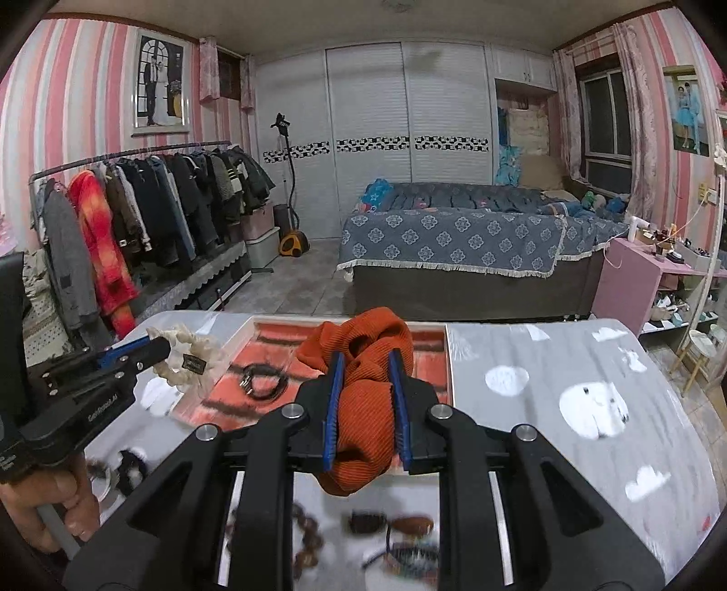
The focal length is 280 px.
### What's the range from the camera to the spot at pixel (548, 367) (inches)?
13 in

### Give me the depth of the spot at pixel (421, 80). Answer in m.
2.57 m

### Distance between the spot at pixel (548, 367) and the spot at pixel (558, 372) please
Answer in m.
0.02 m

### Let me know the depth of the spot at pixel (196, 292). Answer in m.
1.83 m

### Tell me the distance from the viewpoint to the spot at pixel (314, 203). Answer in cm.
342 cm

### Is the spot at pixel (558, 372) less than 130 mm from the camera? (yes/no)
no

